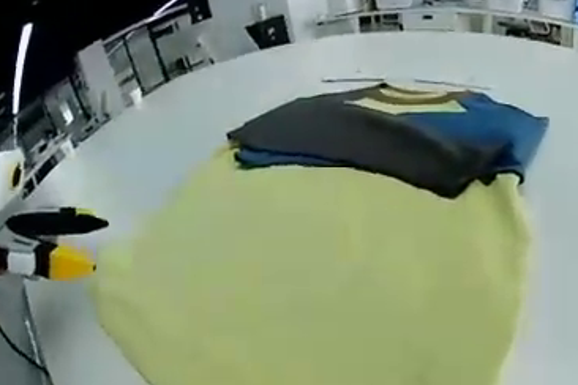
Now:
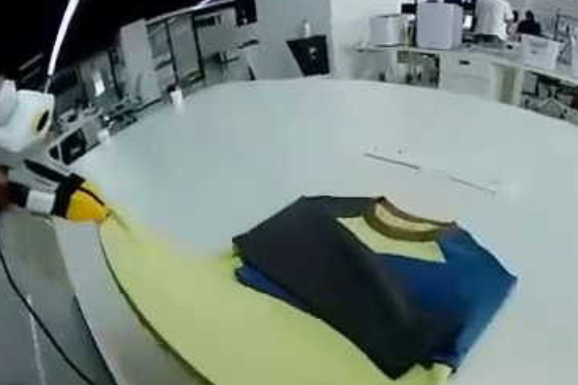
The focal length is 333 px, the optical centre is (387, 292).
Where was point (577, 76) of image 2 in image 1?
[546, 15]
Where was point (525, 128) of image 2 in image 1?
[505, 47]
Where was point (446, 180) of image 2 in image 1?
[416, 85]
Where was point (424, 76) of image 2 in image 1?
hidden
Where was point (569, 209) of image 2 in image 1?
[565, 97]
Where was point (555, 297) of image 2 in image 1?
[577, 169]
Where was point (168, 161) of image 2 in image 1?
[122, 144]
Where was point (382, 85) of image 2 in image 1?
[350, 36]
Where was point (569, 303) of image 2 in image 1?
out of view
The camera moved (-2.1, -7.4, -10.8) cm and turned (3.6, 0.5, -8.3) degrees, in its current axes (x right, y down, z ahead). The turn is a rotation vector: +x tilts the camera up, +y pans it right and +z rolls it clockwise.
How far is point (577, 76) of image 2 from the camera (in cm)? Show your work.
In image 1: (546, 15)
Lens distortion: too large to triangulate
Depth by eye ≈ 162.8 cm
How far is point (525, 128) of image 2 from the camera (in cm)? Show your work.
In image 1: (505, 47)
Lens distortion: too large to triangulate
Depth by eye ≈ 75.2 cm
